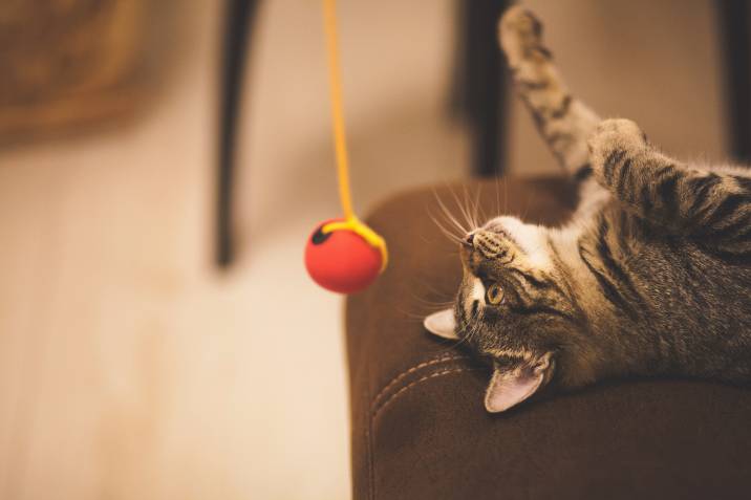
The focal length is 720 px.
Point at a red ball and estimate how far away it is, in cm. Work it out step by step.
Pixel: (341, 260)
Endpoints: (306, 245), (377, 275)
Size in the image = sqrt((377 - 306)^2 + (275 - 245)^2) = 77 px
Actual size: about 4.4 cm
Distance from the camera = focal length * actual size / size in the image = 720 * 4.4 / 77 = 41.1 cm
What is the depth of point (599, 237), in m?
0.544
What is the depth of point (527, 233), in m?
0.544
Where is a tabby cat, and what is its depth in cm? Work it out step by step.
Pixel: (607, 258)
Endpoints: (529, 13), (636, 374)
Size in the image = sqrt((636 - 529)^2 + (374 - 13)^2) = 377 px
Actual size: about 26.4 cm
Distance from the camera = focal length * actual size / size in the image = 720 * 26.4 / 377 = 50.4 cm
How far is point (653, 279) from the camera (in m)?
0.503
